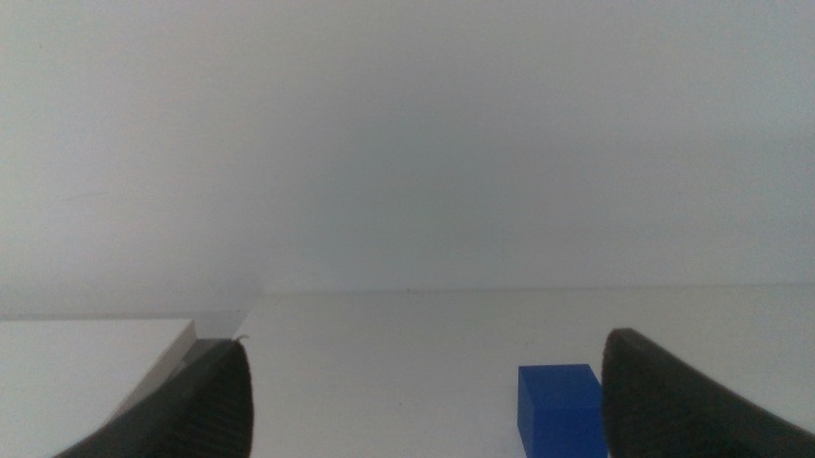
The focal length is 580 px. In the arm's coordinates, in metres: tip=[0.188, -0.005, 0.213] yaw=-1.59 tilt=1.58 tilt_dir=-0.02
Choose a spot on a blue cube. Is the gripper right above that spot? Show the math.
Blue cube: pixel (558, 388)
Where the gripper would land: below the picture
Error right in the picture: about 0.096 m
Error up in the picture: about 0.222 m
Picture right, in the arm's axes = (cos(yaw), sin(yaw)) = (cos(-1.59), sin(-1.59)) = (-0.019, -1.000)
Picture up, in the arm's axes = (-sin(yaw), cos(yaw)) = (1.000, -0.019)
Move = error right * picture right + error up * picture up = 0.096 * (-0.019, -1.000) + 0.222 * (1.000, -0.019) = (0.220, -0.100) m
Target = tip + move = (0.188, -0.005) + (0.220, -0.100) = (0.408, -0.105) m
Distance to move = sqrt(0.220^2 + (-0.100)^2) = 0.242 m
Lined up (within 0.02 m)? 0.242 >= 0.02, so no
